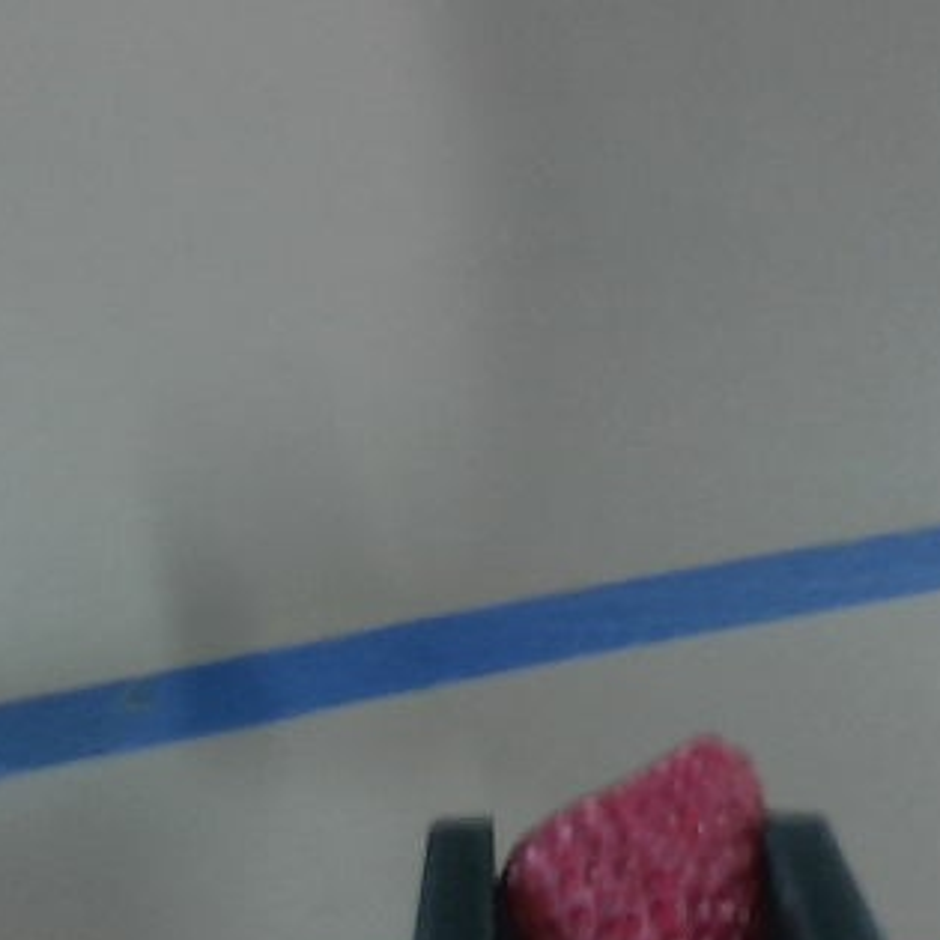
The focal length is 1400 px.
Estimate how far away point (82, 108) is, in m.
0.16
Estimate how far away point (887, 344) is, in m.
0.19
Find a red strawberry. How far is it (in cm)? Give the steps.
Pixel: (631, 893)
Edge pixels: (514, 928), (762, 928)
Size in pixels = 762 - 514 = 248 px
Real size ≈ 2.7 cm
Distance from the camera = focal length * real size / size in pixels = 1400 * 2.7 / 248 = 15.2 cm
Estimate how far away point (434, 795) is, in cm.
19.2
